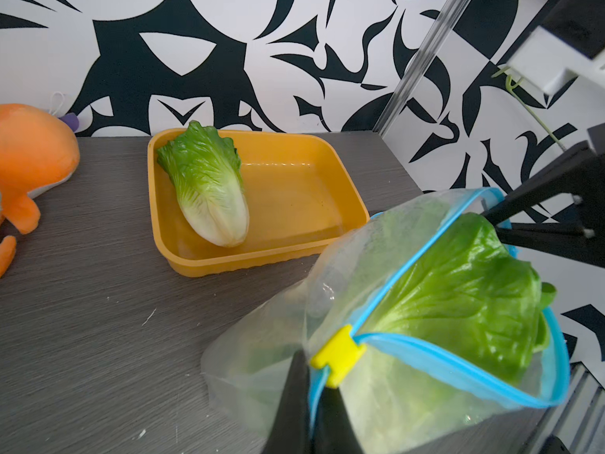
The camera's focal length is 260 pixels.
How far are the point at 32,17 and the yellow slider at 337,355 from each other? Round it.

0.53 meters

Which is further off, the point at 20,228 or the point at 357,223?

The point at 357,223

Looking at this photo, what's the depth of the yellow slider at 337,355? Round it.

0.08 meters

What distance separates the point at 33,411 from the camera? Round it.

0.27 meters

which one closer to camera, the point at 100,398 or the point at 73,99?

The point at 100,398

